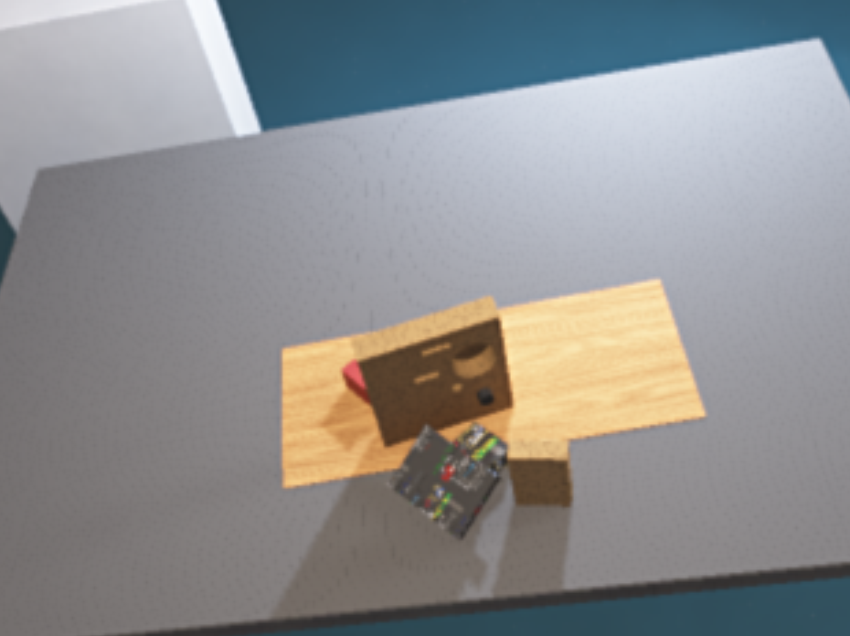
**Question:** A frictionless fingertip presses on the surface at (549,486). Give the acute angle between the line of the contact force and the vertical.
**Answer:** 90°

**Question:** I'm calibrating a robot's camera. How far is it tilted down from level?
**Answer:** 46°

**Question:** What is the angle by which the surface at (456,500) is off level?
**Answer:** 29°

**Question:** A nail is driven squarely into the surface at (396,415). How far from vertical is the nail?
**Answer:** 90°

